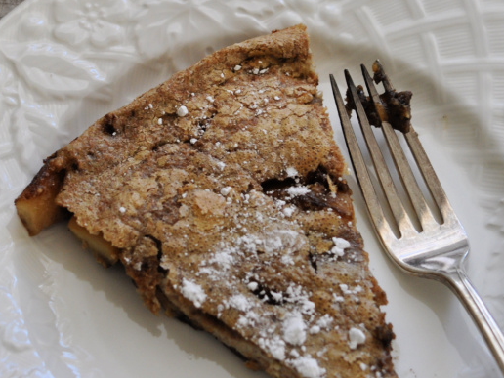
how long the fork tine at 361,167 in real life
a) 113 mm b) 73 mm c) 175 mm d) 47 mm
d) 47 mm
